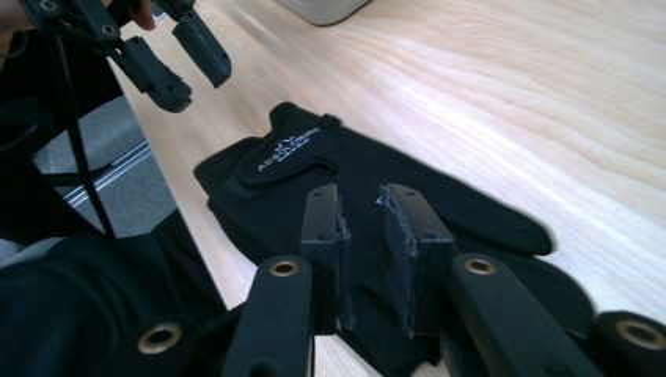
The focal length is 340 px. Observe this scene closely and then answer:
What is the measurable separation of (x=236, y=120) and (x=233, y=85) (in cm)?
4.9

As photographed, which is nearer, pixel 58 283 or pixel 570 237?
pixel 570 237

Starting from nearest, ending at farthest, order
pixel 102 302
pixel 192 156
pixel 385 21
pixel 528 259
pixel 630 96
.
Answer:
pixel 528 259 → pixel 630 96 → pixel 102 302 → pixel 192 156 → pixel 385 21

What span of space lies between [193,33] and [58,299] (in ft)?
0.69

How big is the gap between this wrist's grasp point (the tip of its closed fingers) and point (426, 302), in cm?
4.3

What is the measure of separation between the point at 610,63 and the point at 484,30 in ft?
0.30

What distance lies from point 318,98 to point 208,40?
0.358 feet

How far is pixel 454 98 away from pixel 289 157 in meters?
0.13

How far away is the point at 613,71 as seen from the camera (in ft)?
0.74

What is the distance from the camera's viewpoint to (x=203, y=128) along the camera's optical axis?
1.017 ft

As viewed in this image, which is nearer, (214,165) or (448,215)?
(448,215)

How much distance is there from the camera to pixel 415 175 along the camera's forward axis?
218 millimetres

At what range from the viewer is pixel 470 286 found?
63mm

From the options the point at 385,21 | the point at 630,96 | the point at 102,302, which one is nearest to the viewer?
the point at 630,96

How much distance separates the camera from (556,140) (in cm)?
21.3

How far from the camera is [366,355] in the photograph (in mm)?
175

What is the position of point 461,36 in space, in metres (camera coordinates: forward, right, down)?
(0.279, 0.106, -0.124)

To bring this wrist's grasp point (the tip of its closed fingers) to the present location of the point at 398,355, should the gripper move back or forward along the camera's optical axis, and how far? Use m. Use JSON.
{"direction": "forward", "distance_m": 0.056}

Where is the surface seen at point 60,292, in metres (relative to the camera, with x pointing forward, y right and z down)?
(0.248, -0.199, 0.077)

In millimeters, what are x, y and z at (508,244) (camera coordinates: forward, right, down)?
(182, 94, 30)

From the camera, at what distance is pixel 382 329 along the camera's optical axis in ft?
0.57

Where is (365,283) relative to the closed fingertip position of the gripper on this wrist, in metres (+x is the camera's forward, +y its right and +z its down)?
(0.072, 0.009, 0.045)

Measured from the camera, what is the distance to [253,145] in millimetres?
253

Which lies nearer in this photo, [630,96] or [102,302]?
[630,96]

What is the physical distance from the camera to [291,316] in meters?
0.06

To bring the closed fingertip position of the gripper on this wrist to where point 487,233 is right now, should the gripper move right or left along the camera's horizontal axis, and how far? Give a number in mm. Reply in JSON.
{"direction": "right", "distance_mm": 77}
